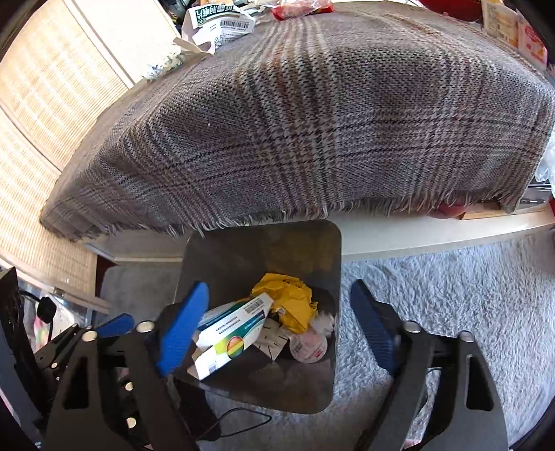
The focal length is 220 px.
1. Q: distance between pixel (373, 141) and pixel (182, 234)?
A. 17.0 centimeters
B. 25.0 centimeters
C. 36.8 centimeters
B
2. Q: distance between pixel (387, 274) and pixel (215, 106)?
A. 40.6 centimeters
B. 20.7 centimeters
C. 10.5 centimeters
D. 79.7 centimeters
A
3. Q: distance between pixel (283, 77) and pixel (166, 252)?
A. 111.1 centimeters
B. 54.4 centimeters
B
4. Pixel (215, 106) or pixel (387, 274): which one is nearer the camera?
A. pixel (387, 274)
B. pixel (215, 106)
B
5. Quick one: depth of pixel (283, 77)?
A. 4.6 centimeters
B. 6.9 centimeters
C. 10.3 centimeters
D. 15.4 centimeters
C
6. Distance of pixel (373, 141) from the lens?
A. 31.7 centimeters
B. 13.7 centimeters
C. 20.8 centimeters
B
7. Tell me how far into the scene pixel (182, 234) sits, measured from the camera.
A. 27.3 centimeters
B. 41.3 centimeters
A
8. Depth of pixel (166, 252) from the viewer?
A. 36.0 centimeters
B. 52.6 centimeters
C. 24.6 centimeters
B
